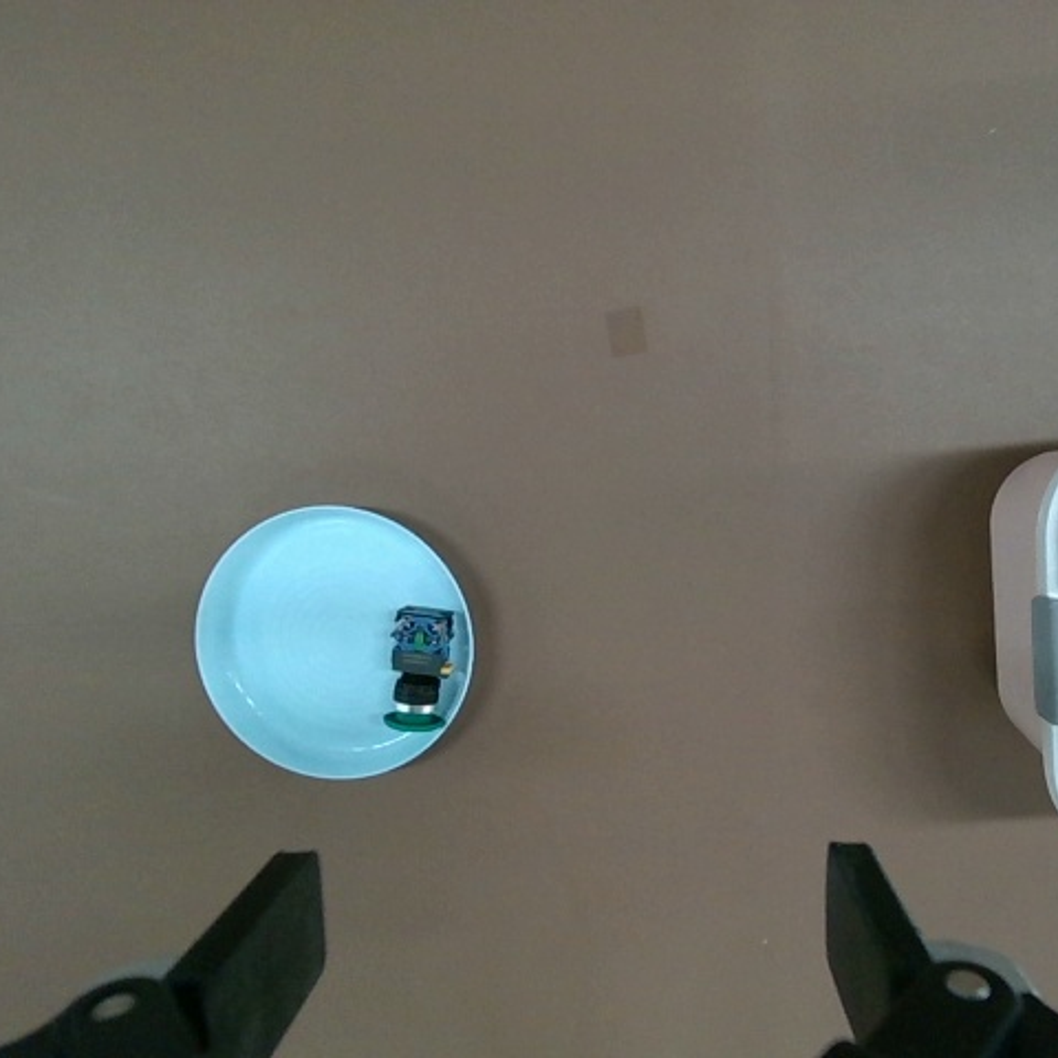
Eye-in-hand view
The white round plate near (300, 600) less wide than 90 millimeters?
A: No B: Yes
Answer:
A: No
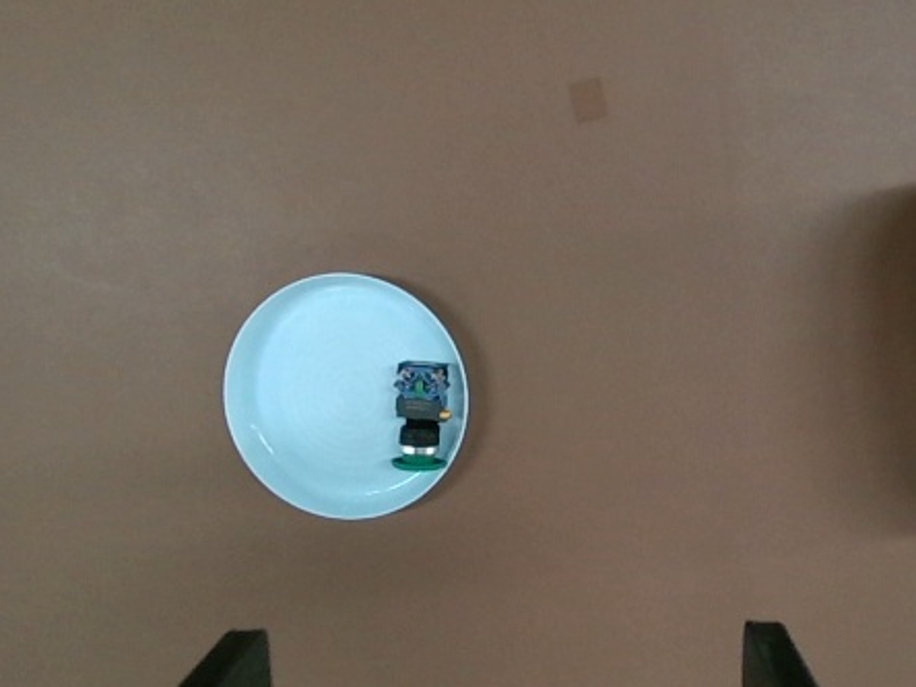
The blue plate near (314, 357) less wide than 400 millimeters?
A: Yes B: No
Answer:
A: Yes
